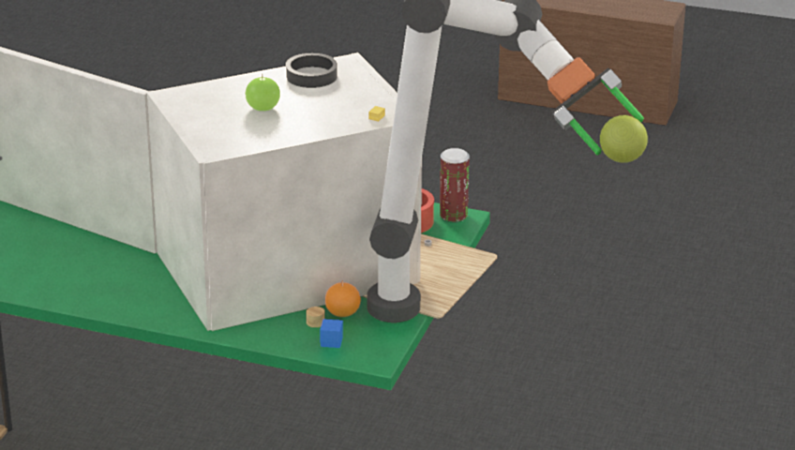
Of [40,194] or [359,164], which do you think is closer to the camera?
[359,164]

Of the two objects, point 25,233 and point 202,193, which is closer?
point 202,193

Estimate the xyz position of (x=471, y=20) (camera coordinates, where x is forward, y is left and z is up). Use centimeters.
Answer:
(322.4, -11.9, 33.0)

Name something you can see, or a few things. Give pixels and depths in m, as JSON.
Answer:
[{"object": "block", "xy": [331, 333], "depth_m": 3.373}]

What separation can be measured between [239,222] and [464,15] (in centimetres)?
51.7

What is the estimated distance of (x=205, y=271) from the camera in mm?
3367

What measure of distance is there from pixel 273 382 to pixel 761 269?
4.583 feet

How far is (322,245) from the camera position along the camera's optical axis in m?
3.435

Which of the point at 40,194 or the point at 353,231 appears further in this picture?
the point at 40,194

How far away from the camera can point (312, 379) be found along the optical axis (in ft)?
16.200

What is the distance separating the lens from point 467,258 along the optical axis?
11.927 ft

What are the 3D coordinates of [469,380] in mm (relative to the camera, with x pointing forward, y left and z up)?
(4938, -177, -383)

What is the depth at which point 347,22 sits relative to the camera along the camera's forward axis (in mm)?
6749

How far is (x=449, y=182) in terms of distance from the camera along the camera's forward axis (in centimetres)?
370.4

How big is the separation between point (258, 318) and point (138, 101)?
0.434 metres

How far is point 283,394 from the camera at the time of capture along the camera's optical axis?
4.882 meters

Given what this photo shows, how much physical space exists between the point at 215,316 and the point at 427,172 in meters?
2.487

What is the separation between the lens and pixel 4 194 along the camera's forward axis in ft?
12.438
